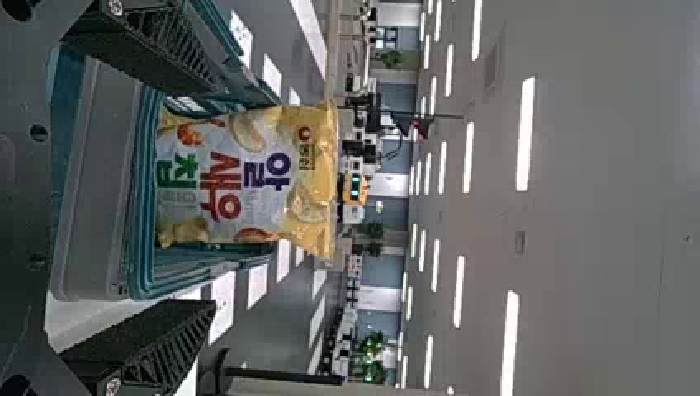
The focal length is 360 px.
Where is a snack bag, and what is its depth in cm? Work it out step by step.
Position in the image: (246, 172)
Edge pixels: (246, 113), (246, 241)
Size in pixels = 241 - 113 = 128 px
Real size ~ 14.9 cm
Distance from the camera = focal length * real size / size in pixels = 360 * 14.9 / 128 = 41.9 cm
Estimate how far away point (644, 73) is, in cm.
229.8
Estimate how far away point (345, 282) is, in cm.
1352.8
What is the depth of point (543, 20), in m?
3.88
